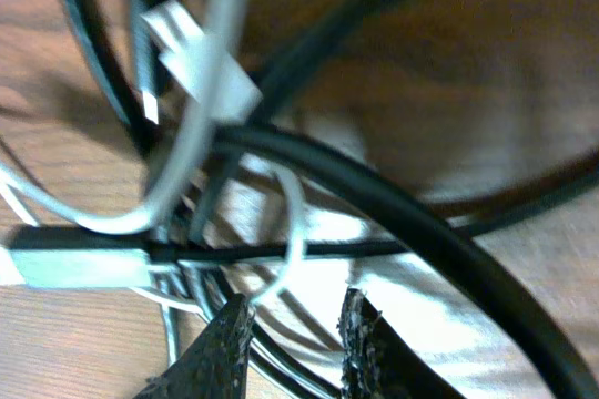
Is the Euclidean distance from the gripper fingertips to the white connector at 198,60 greater than 0.03m?

yep

For the grey USB plug at 60,266 to end up at the white connector at 198,60, does it shift right or left?

right

relative to the white connector at 198,60, is the grey USB plug at 60,266 down or up in the photo

down

